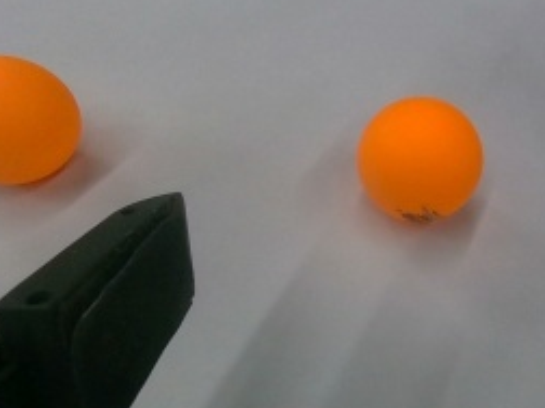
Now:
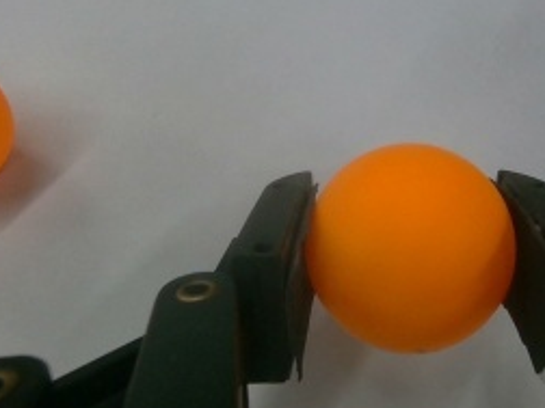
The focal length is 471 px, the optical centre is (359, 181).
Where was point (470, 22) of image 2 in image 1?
[456, 56]
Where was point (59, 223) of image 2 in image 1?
[110, 204]
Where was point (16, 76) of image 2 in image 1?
[80, 100]
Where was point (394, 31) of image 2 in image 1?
[390, 63]
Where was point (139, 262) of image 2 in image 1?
hidden
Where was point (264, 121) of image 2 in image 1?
[280, 130]
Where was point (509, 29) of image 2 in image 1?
[490, 60]
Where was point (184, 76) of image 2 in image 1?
[215, 98]
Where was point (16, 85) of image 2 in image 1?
[80, 106]
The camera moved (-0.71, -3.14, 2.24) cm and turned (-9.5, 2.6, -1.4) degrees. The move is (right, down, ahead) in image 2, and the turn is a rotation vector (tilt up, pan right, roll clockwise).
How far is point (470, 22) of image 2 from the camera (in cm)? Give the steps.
Match in image 1: (456, 56)
Lens distortion: small
Corrected for the turn = (456, 56) rotated by (9.5, -2.6, 1.4) degrees = (443, -28)
Shift in y = -28 - 22 = -50 px
Pixels from centre = -28 - 181 = -209 px
Depth = (focal length * move down - pixels from centre * move ahead) / shift = (471 * (-3.14) - (-209) * 2.24) / (-50) = (-1478.94 - (-468.16)) / (-50) = -1010.78 / (-50) = 20.2 cm
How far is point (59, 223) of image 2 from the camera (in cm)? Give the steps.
Match in image 1: (110, 204)
Lens distortion: small
Corrected for the turn = (110, 204) rotated by (9.5, -2.6, 1.4) degrees = (81, 119)
Shift in y = 119 - 223 = -104 px
Pixels from centre = 119 - 181 = -62 px
Depth = (focal length * move down - pixels from centre * move ahead) / shift = (471 * (-3.14) - (-62) * 2.24) / (-104) = (-1478.94 - (-138.88)) / (-104) = -1340.06 / (-104) = 12.9 cm
